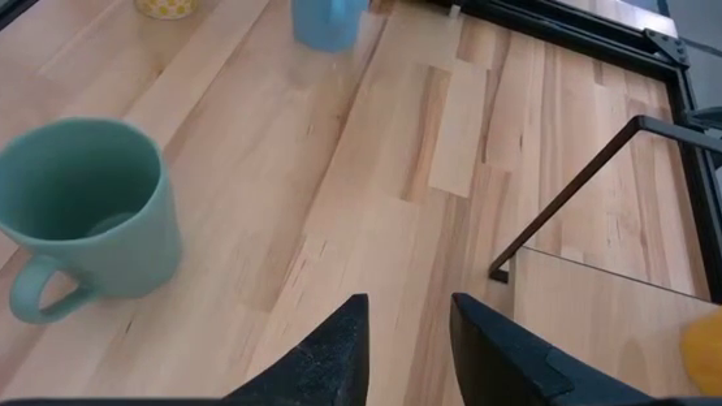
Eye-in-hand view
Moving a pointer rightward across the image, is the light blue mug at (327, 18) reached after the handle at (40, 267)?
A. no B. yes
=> B.
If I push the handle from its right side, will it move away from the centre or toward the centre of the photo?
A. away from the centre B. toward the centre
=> A.
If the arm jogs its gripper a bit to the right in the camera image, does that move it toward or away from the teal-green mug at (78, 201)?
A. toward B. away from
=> B.
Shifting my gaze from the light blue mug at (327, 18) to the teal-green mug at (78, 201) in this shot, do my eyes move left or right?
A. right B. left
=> B.
